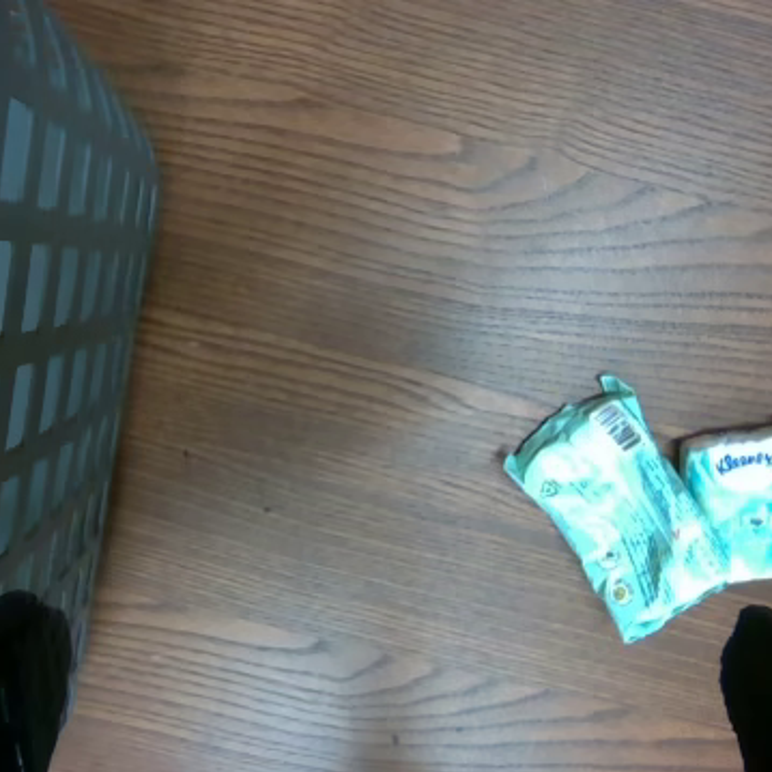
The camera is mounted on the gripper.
With the gripper opened to 10 centimetres, will the teal foil packet @ 590,469 fit between the fingers? (Y/N)
Y
Measure longest side of the teal foil packet @ 590,469. Give it in centimetres. Digits only.
11.6
Camera-to-teal foil packet @ 590,469 range, in centimetres? Digits only.
35.7
